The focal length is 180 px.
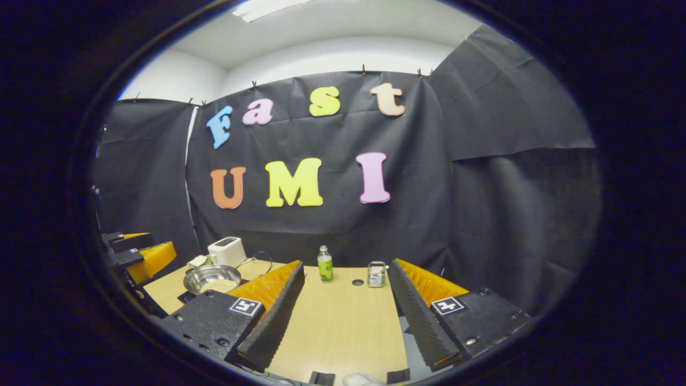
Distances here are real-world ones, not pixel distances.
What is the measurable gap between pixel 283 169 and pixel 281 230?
0.417 m

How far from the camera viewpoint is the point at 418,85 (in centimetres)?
83.5

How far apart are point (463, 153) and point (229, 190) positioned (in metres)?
1.429

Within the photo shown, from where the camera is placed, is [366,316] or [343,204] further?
[343,204]

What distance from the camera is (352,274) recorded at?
0.757 meters

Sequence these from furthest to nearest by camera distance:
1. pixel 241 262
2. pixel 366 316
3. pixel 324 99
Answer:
pixel 324 99 > pixel 241 262 > pixel 366 316

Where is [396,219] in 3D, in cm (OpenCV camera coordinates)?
(29.3, 14.0, 91.4)

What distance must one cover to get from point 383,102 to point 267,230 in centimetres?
116.2

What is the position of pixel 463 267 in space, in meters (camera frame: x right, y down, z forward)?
(0.618, 0.415, 0.659)

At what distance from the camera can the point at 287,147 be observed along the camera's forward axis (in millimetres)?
953

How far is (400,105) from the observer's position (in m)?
0.881

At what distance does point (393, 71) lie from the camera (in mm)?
876

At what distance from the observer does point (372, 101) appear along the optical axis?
89.7cm

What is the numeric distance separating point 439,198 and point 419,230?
235 mm

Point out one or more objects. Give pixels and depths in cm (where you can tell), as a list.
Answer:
- pot (211, 276): 53.9 cm
- bottle (324, 264): 67.2 cm
- cooktop (187, 297)

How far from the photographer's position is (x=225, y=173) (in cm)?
95.8

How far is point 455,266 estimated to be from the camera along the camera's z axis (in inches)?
28.59

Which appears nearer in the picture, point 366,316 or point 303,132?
point 366,316
